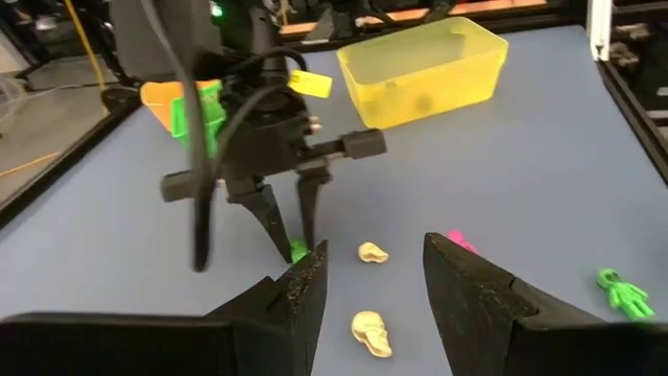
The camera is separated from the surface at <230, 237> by 13 inches.
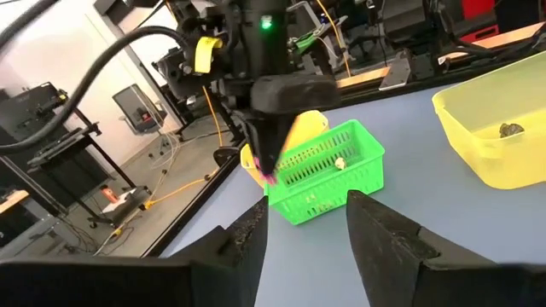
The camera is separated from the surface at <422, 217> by 11 inches.
